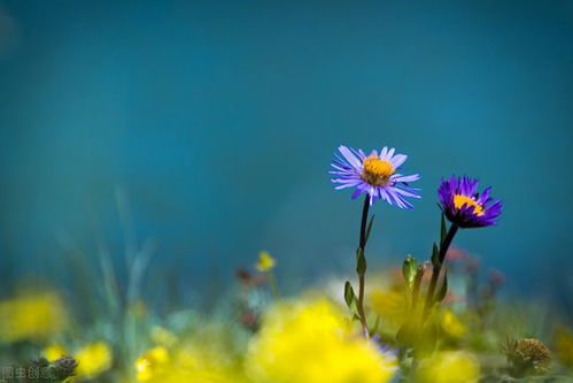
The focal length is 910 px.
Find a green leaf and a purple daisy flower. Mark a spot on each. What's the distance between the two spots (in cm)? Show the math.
Green leaf: pixel (350, 299), depth ≈ 33.9 cm
Purple daisy flower: pixel (374, 175), depth ≈ 35.7 cm
Difference across the image ≈ 4.8 cm
Depth difference = 35.7 − 33.9 = 1.8 cm
Distance = √(difference across the image² + depth difference²) = √(4.8² + 1.8²) = 5.1 cm
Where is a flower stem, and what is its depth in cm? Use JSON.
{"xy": [364, 269], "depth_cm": 34.4}
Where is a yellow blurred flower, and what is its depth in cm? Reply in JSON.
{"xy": [449, 368], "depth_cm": 30.2}
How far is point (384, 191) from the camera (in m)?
0.354
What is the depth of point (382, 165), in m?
0.358
